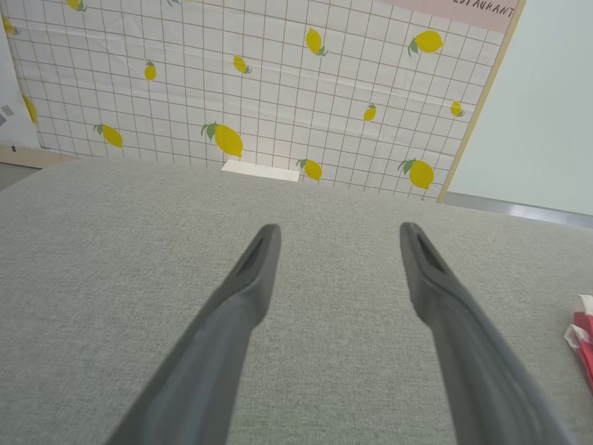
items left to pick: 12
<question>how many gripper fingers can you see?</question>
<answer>there are two gripper fingers.</answer>
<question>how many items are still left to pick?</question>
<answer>there are 12 items left to pick.</answer>
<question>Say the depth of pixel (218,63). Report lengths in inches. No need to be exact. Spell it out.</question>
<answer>Thirty inches.</answer>
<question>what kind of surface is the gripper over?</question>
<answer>a flat grey, fabric-like surface</answer>
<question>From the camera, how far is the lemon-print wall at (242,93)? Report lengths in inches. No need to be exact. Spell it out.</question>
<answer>Thirty-two inches.</answer>
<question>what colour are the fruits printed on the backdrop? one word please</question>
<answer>yellow</answer>
